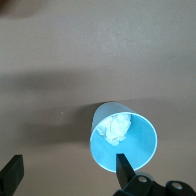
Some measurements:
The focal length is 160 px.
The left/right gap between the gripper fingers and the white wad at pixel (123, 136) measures 7.5 cm right.
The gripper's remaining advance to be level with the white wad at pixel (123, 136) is 6.6 cm.
